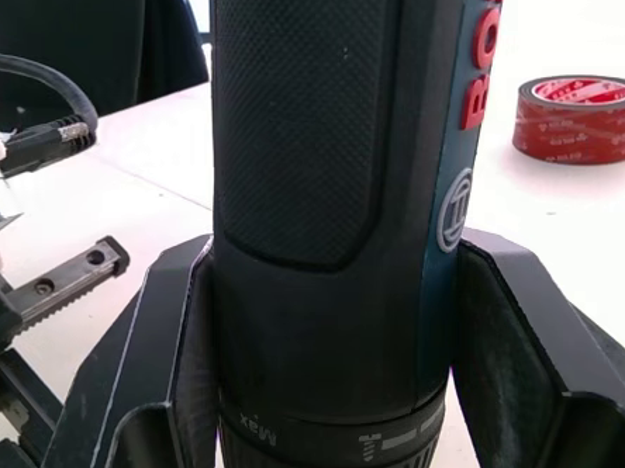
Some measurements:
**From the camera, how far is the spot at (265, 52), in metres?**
0.064 metres

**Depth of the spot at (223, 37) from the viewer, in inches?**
2.7 inches

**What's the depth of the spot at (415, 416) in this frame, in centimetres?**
8.2 centimetres

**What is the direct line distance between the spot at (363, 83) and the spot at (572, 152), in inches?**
18.6 inches

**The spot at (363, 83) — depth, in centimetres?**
6.1 centimetres

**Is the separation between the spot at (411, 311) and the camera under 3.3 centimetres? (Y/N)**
N

